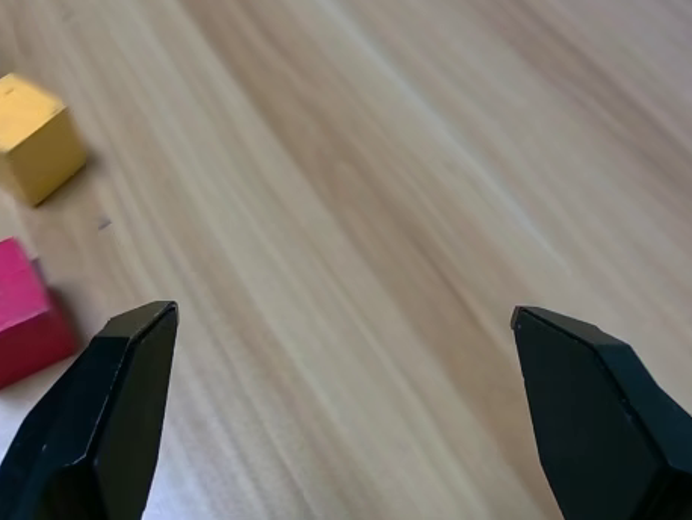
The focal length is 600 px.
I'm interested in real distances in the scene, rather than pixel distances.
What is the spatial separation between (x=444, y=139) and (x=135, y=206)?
6.51 inches

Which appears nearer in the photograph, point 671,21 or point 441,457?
point 441,457

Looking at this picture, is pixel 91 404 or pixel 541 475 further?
pixel 541 475

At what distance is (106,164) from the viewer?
0.992 ft

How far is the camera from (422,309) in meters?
0.266

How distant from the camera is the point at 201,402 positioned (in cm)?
23.4

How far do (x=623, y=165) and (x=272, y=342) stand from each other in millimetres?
205

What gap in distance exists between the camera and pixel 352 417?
9.24 inches

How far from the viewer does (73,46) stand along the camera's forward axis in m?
0.350

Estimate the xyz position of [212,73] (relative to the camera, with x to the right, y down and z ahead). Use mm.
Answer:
(-78, -108, 348)

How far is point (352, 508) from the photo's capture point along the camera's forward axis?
0.215 m

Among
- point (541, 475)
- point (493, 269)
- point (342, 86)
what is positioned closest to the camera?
point (541, 475)

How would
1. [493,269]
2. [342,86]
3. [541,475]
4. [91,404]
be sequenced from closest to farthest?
[91,404], [541,475], [493,269], [342,86]

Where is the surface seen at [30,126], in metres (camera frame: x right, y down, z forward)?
(-0.143, -0.061, 0.264)

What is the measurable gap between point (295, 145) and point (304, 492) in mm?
180

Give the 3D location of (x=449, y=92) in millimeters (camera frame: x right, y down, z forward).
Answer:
(58, -95, 351)

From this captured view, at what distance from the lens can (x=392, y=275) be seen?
0.906 ft

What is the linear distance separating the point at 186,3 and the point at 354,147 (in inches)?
6.29

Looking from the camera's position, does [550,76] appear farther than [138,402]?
Yes

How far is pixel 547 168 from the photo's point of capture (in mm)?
318

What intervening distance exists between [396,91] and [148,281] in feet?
0.589

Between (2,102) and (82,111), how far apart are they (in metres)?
0.054

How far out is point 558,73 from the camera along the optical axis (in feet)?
1.194
